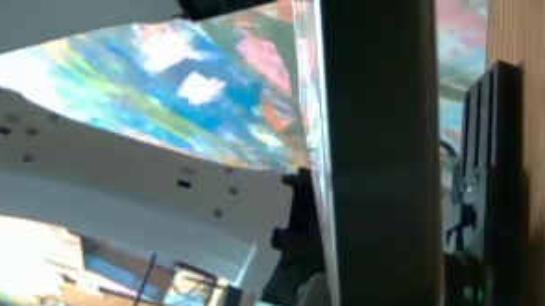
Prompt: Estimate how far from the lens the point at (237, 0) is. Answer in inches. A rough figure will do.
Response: The point at (237, 0) sits about 10 inches away.

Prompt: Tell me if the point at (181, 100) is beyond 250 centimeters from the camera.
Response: No.

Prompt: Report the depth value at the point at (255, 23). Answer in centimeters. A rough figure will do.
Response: Somewhere near 116 centimeters.

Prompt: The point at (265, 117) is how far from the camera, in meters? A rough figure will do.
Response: Its depth is about 1.41 meters.

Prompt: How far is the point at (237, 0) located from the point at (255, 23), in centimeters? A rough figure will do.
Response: Straight line: 94 centimeters.

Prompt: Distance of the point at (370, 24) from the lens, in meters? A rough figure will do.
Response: It's about 0.06 meters away.

